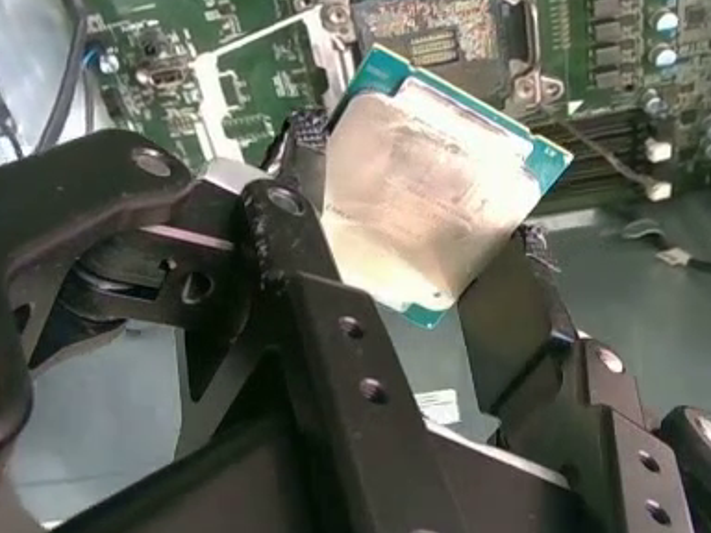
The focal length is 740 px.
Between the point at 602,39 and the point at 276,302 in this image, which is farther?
the point at 602,39

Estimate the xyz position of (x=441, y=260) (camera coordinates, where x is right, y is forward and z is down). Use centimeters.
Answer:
(1.8, 15.2, -0.1)

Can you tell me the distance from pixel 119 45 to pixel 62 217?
24.3 centimetres

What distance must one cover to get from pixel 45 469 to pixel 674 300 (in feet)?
0.837

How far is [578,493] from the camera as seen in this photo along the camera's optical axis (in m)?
0.091

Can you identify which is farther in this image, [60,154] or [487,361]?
[487,361]

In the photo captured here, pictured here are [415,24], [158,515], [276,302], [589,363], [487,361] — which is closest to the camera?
[158,515]

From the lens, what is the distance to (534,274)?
0.138 meters

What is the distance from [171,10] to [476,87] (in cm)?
12.9

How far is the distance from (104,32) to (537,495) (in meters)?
0.276

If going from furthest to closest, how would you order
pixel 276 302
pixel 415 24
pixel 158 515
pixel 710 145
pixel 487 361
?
pixel 710 145, pixel 415 24, pixel 487 361, pixel 276 302, pixel 158 515

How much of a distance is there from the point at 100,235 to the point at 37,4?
26.2 centimetres

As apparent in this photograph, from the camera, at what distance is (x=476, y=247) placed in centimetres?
15.0

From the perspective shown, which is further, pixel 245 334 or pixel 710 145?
pixel 710 145

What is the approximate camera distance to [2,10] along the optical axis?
30.8 centimetres

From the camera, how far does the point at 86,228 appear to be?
0.087 meters

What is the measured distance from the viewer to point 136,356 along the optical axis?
33.1 cm

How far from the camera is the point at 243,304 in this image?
0.343 feet

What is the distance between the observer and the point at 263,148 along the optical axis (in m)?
0.330

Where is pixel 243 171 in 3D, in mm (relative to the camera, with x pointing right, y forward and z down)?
(-19, 125, -16)

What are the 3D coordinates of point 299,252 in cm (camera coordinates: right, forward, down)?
(-0.8, 10.2, -0.2)

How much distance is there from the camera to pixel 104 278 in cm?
10.1

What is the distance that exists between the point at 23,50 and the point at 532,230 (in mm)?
263
